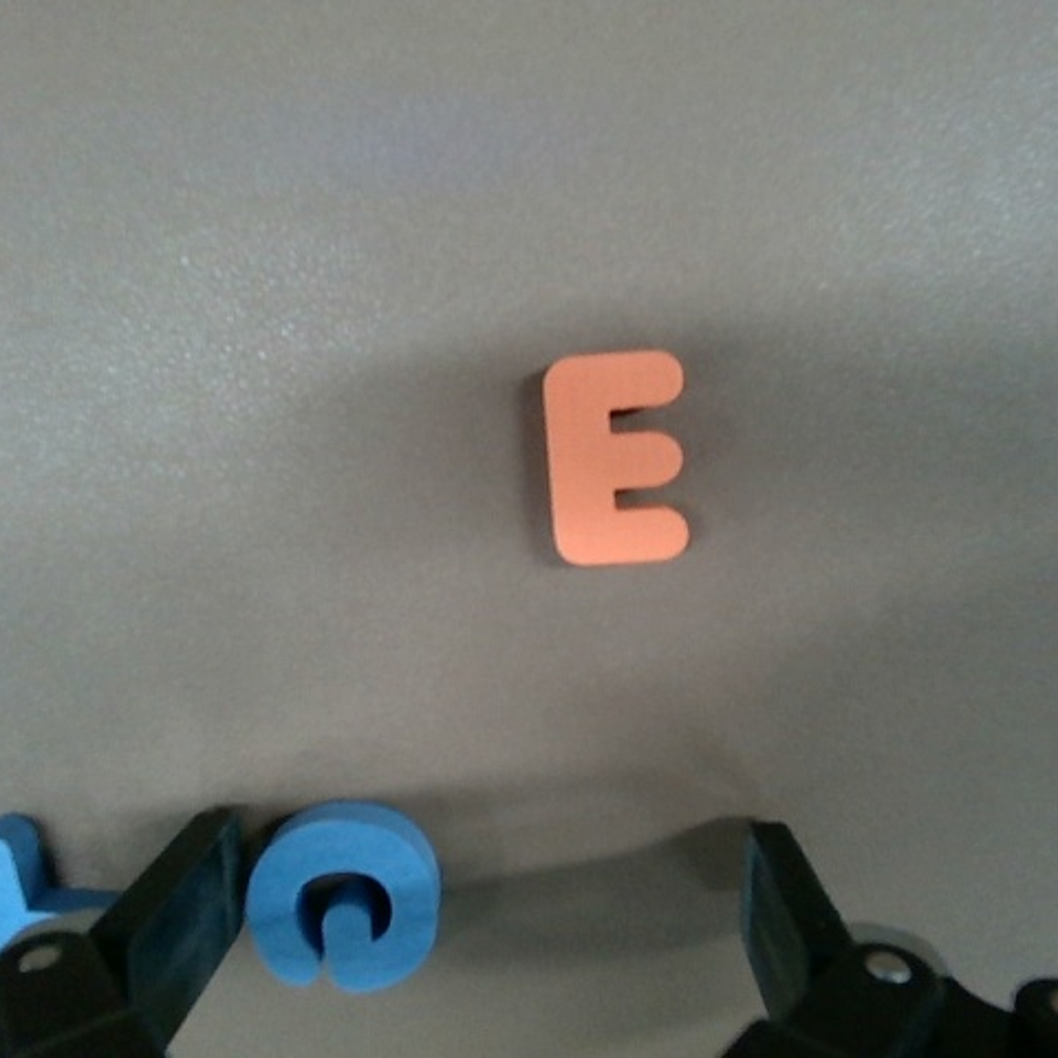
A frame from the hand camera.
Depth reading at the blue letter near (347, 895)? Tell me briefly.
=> Approximately 142 millimetres.
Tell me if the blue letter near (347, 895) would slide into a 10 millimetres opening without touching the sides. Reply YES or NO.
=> NO
